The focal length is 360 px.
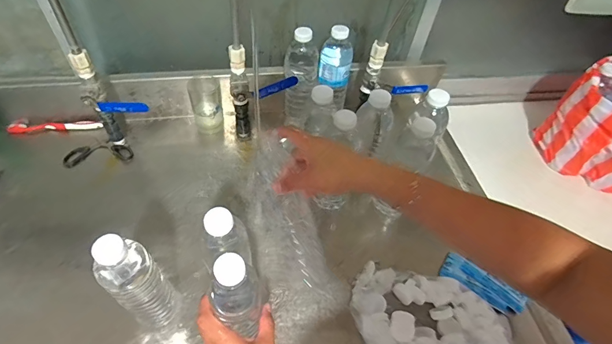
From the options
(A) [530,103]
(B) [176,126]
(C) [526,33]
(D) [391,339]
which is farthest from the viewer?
(C) [526,33]

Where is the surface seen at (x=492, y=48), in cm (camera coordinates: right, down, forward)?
(54.5, -36.2, 107.9)

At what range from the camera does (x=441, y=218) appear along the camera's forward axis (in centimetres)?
39.6

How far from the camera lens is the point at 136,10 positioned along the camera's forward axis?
2.763ft

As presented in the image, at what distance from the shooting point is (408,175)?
39.4cm

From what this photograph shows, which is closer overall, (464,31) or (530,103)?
(530,103)

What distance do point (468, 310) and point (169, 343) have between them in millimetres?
430

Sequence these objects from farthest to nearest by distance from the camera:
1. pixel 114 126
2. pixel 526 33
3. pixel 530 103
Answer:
pixel 526 33 > pixel 530 103 > pixel 114 126

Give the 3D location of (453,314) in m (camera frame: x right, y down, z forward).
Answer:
(0.212, 0.206, 0.526)

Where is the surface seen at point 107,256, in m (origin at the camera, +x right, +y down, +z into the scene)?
(-0.205, 0.087, 0.355)

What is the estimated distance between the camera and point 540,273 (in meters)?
0.350

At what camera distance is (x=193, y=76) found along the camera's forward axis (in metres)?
0.700

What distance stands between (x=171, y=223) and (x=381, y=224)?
1.192 ft

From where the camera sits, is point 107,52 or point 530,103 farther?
point 530,103

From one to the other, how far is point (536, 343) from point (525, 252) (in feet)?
0.862

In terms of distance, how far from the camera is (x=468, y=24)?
1040mm

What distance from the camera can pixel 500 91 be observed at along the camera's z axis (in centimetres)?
93.3

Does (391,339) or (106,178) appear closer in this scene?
(391,339)

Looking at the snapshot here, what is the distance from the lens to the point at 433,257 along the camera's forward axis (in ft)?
1.939

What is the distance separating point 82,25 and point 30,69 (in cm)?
20.3

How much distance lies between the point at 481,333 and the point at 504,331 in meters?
0.037

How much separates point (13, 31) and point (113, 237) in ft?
2.061

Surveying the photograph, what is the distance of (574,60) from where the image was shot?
1077 millimetres
